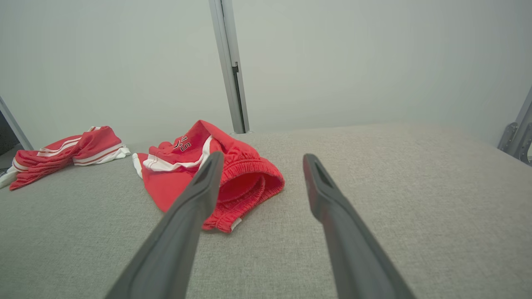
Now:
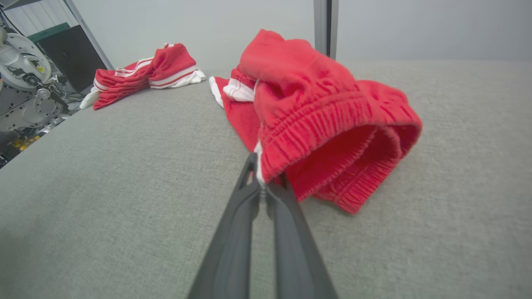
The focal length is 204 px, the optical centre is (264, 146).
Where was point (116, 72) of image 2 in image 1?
[39, 152]
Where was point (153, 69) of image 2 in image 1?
[78, 149]
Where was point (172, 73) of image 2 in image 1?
[98, 151]
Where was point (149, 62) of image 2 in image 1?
[75, 143]
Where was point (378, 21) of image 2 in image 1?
[273, 101]
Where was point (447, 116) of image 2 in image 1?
[293, 169]
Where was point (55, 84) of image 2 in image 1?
out of view
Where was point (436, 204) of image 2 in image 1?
[275, 226]
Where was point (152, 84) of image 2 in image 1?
[76, 161]
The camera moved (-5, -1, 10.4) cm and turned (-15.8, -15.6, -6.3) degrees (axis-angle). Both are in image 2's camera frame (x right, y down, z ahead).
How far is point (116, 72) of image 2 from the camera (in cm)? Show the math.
Match in image 1: (39, 152)
Lens distortion: too large to triangulate
Estimated depth ~ 41.5 cm
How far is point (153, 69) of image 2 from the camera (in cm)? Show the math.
Match in image 1: (78, 149)
Lens distortion: too large to triangulate
Estimated depth ~ 38.2 cm
